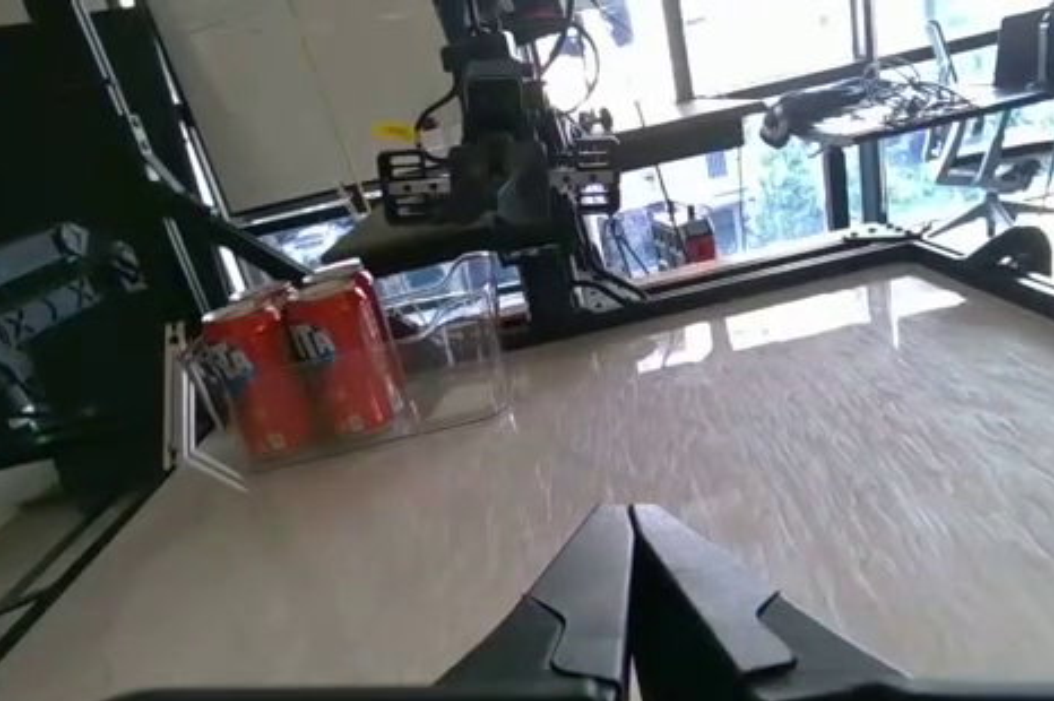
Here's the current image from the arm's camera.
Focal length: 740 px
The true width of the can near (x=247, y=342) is 59 mm.
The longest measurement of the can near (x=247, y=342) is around 125 mm.
